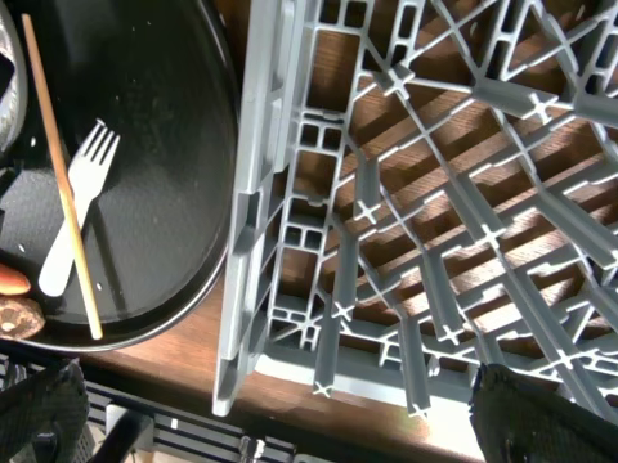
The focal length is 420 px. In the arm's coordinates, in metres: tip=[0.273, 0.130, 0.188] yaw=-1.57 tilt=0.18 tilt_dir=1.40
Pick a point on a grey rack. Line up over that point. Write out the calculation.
Grey rack: pixel (285, 329)
Spot straight below the gripper: (332, 178)
Error right in the image ≈ -0.029 m
Error up in the image ≈ -0.119 m
Image right, in the arm's axes = (cos(yaw), sin(yaw)) = (cos(-1.57), sin(-1.57)) = (0.001, -1.000)
Image up, in the arm's axes = (-sin(yaw), cos(yaw)) = (1.000, 0.001)
Move = error right × image right + error up × image up = -0.029 × (0.001, -1.000) + (-0.119) × (1.000, 0.001) = (-0.119, 0.029) m
New position = tip + move = (0.273, 0.130) + (-0.119, 0.029) = (0.154, 0.159) m
Distance to move = √((-0.119)² + 0.029²) = 0.122 m
Lined up to begin with (within 0.02 m)? 0.122 ≥ 0.02, so no
